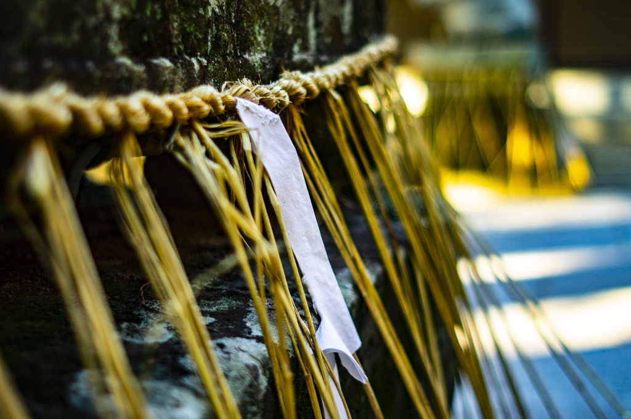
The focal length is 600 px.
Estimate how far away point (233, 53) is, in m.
0.50
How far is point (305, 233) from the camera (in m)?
0.47
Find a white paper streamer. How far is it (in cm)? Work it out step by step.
Location: (302, 231)
Endpoints: (246, 100), (342, 408)
Span in pixels = √((342 − 246)² + (408 − 100)²) = 323 px
True span ≈ 25.0 cm
Depth = focal length × true span ÷ span in pixels = 600 × 25.0 ÷ 323 = 46.4 cm
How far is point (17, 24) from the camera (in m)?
0.32
